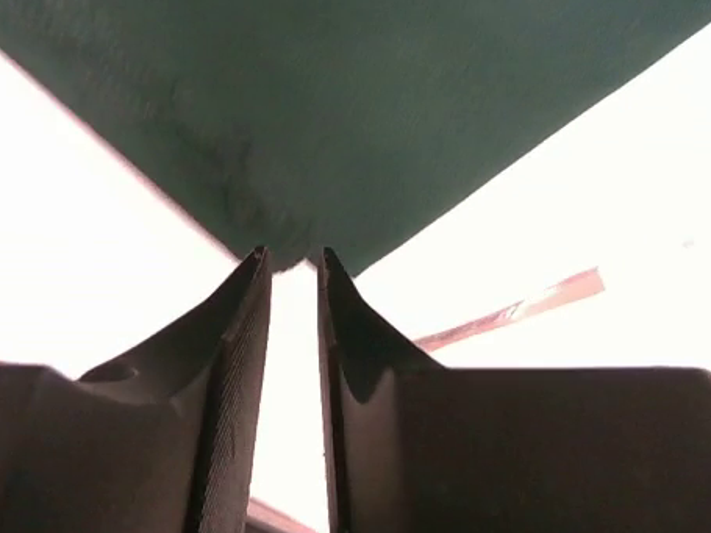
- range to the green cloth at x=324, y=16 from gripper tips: 8.8 centimeters
